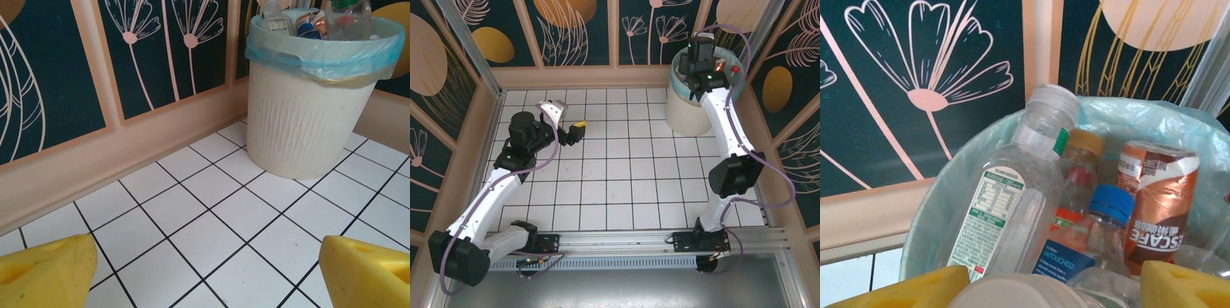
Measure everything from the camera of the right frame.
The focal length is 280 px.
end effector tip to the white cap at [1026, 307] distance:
3 cm.
